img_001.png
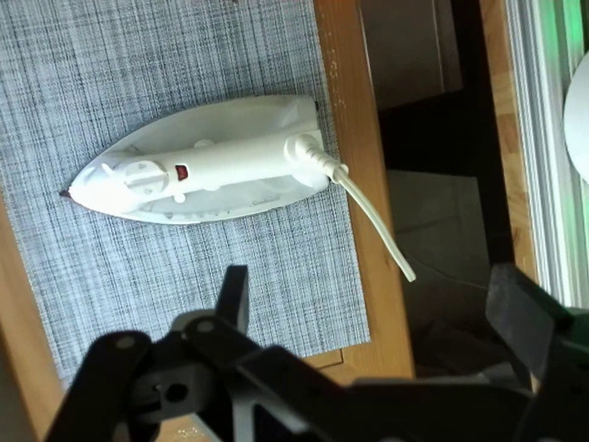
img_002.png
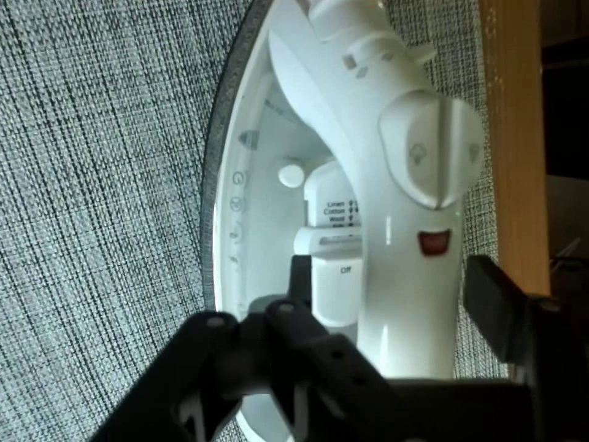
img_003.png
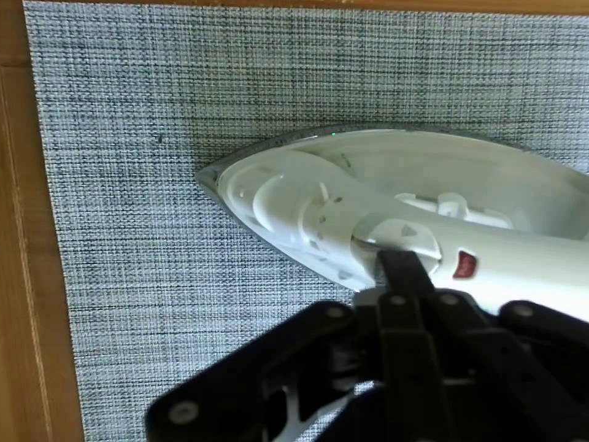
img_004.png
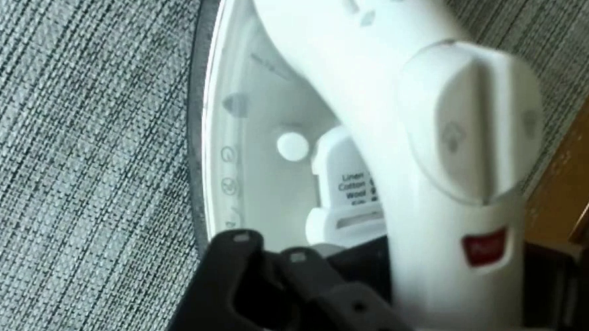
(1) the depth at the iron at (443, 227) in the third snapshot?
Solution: 17.8 centimeters.
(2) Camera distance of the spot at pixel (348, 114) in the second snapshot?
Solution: 14.3 centimeters.
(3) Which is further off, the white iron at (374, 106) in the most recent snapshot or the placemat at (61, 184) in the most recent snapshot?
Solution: The placemat.
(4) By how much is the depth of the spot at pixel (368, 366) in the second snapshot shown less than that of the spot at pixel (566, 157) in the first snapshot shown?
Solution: 28.6 centimeters.
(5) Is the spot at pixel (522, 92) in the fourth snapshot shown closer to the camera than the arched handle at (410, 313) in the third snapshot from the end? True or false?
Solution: True.
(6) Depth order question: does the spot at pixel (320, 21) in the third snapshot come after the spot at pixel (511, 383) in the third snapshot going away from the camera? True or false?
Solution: True.
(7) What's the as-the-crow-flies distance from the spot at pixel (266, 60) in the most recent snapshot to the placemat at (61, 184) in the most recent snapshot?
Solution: 9.8 centimeters.
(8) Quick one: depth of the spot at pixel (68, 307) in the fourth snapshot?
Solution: 21.2 centimeters.
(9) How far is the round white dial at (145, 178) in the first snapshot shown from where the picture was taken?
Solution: 32.7 centimeters.
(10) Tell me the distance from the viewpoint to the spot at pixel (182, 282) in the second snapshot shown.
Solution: 23.9 centimeters.
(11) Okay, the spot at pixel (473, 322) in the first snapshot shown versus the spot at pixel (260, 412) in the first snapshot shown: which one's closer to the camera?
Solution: The spot at pixel (260, 412) in the first snapshot shown.
